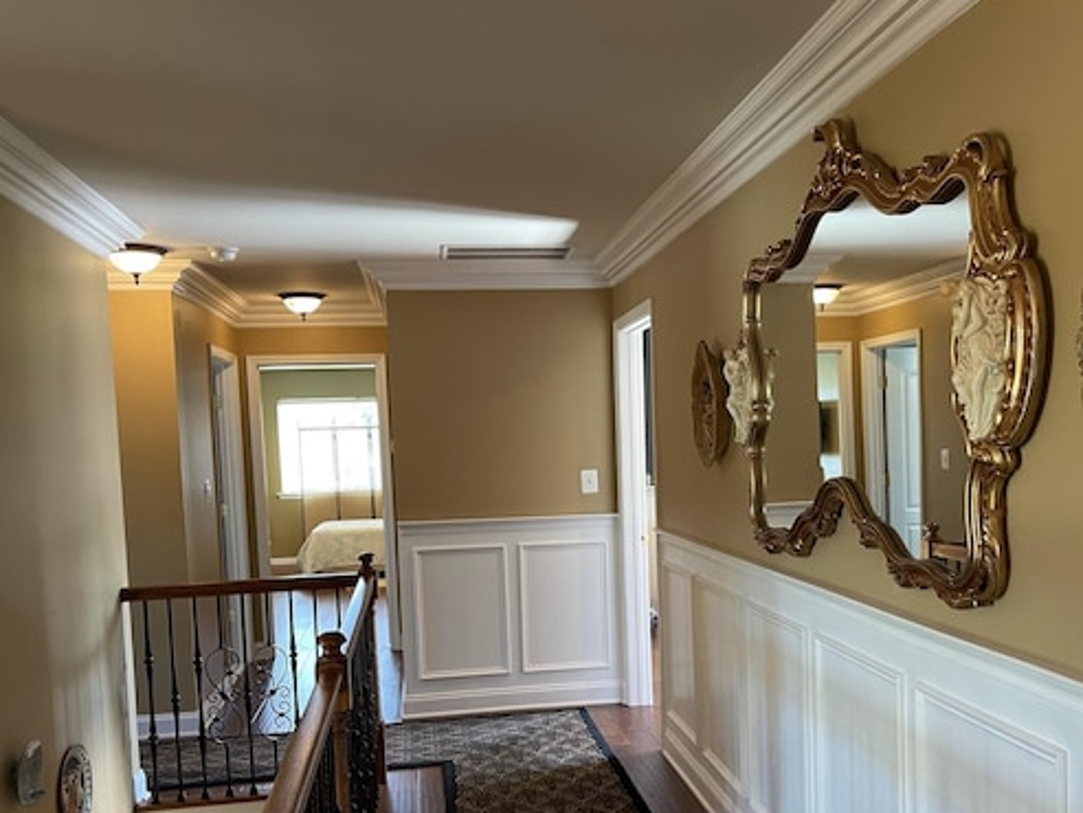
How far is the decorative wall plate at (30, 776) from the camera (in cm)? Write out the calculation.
Opposite edges: (28, 742), (30, 805)
Physical size ≈ 19.3 cm
Size in the image = √((30 − 28)² + (805 − 742)²) = 63 px
Focal length ≈ 980 px
Distance = focal length × physical size / size in the image = 980 × 19.3 / 63 = 300.2 cm
